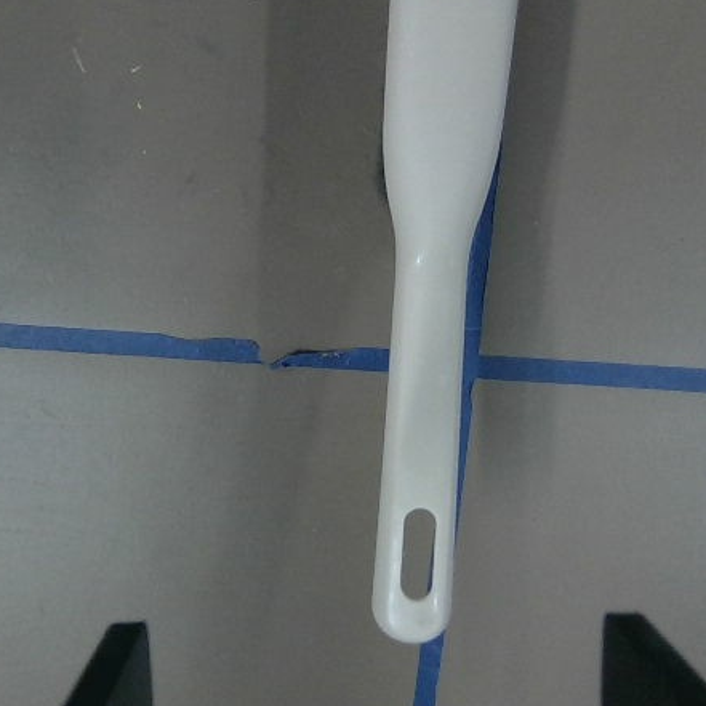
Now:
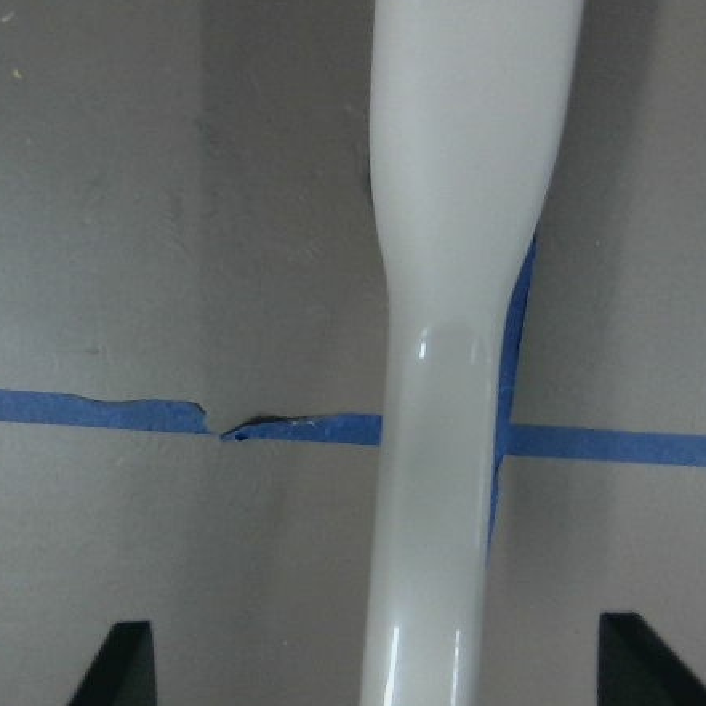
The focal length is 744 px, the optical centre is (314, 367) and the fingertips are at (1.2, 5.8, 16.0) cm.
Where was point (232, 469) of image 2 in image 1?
[278, 391]
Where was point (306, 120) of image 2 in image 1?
[335, 138]
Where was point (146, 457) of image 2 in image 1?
[215, 382]
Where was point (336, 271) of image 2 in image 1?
[355, 243]
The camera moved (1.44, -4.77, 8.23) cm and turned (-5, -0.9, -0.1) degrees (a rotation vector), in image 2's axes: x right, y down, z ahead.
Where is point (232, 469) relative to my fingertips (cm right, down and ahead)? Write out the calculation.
Same point in image 1: (278, 391)
Lens distortion: small
Without the rotation = (278, 391) rotated by (5, 0.9, 0.1) degrees = (290, 326)
Disparity in y = 326 − 469 = -143 px
Pixels from centre = 326 − 367 = -41 px
Depth = (focal length × move down − pixels from centre × move ahead) / disparity = (744 × (-4.77) − (-41) × 8.23) / (-143) = (-3548.88 − (-337.43)) / (-143) = -3211.45 / (-143) = 22.5 cm
Right of the camera = (x − centre x) × depth / focal length = (232 − 314) × 22.5 / 744 = -2.5 cm
Down from the camera = (y − centre y) × depth / focal length = (469 − 367) × 22.5 / 744 = 3.1 cm
Offset = (right, down, depth) − fingertips = (-2.5, 3.1, 22.5) − (1.2, 5.8, 16.0) = (-3.7, -2.7, 6.5) cm
If I closed now, would that point be between the fingertips? no
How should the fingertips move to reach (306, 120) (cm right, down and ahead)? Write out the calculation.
Same point in image 1: (335, 138)
Lens distortion: small
Without the rotation = (335, 138) rotated by (5, 0.9, 0.1) degrees = (348, 65)
Disparity in y = 65 − 120 = -55 px
Pixels from centre = 65 − 367 = -302 px
Depth = (focal length × move down − pixels from centre × move ahead) / disparity = (744 × (-4.77) − (-302) × 8.23) / (-55) = (-3548.88 − (-2485.46)) / (-55) = -1063.42 / (-55) = 19.3 cm
Right of the camera = (x − centre x) × depth / focal length = (306 − 314) × 19.3 / 744 = -0.2 cm
Down from the camera = (y − centre y) × depth / focal length = (120 − 367) × 19.3 / 744 = -6.4 cm
Offset = (right, down, depth) − fingertips = (-0.2, -6.4, 19.3) − (1.2, 5.8, 16.0) = (-1.4, -12.2, 3.3) cm
If I closed now, would that point be between the fingertips? no
